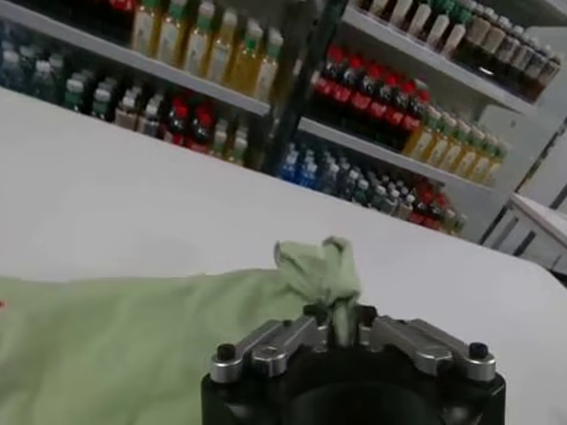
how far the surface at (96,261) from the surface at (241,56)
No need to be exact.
99 cm
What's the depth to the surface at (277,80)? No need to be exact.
120 cm
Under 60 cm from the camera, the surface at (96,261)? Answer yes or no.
yes
